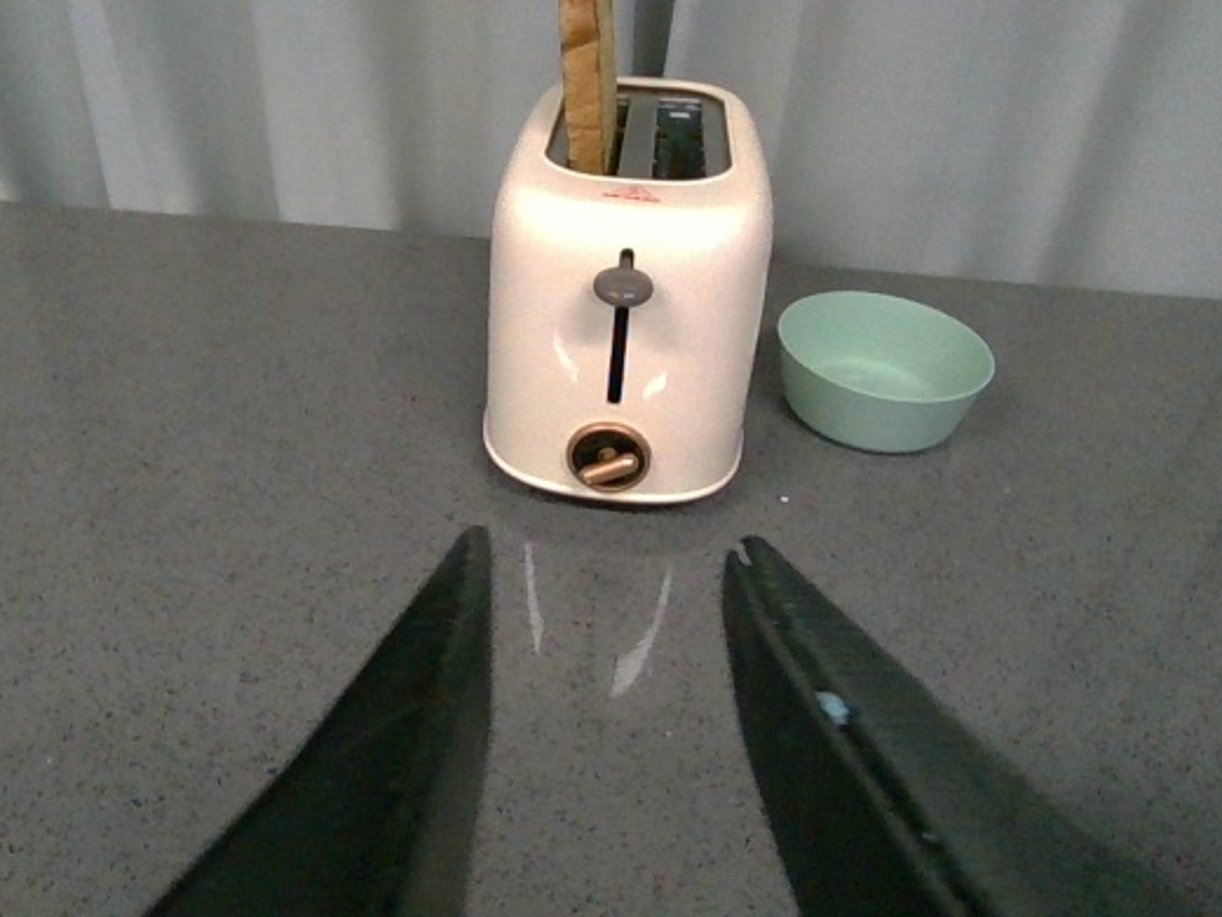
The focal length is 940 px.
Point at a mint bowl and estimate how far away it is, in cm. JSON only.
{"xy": [883, 371], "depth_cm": 59.3}
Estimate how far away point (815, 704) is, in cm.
7.5
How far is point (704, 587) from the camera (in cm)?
43.2
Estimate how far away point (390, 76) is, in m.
0.723
